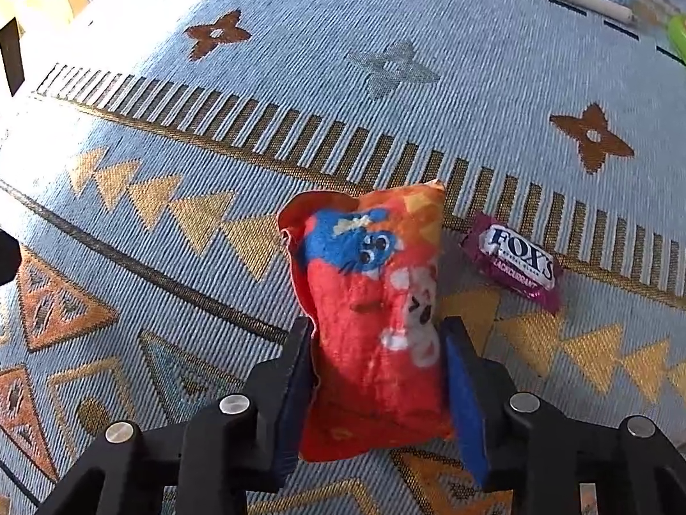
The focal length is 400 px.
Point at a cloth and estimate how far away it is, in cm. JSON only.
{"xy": [306, 50], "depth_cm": 17.7}
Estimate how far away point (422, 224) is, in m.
0.12
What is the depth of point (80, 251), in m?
0.14
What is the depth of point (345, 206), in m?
0.13
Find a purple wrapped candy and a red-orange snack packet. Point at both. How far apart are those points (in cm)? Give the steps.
Purple wrapped candy: pixel (514, 264), depth ≈ 13.0 cm
Red-orange snack packet: pixel (376, 306), depth ≈ 10.9 cm
Difference in the image plane ≈ 4.8 cm
Depth difference = 13.0 − 10.9 = 2.1 cm
Straight-line distance = √(difference in the image plane² + depth difference²) = √(4.8² + 2.1²) = 5.2 cm
